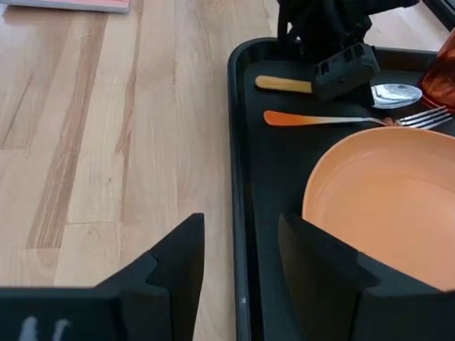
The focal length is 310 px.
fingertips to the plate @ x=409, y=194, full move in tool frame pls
right by 17.7 centimetres; down by 6.6 centimetres; forward by 17.0 centimetres
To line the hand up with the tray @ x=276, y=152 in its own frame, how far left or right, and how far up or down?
right by 5.3 centimetres; down by 3.5 centimetres
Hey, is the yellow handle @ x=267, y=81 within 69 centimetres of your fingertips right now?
yes
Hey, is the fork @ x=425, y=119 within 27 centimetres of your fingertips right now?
no
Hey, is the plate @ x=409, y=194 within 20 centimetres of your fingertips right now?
no
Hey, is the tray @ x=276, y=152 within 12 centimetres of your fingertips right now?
no
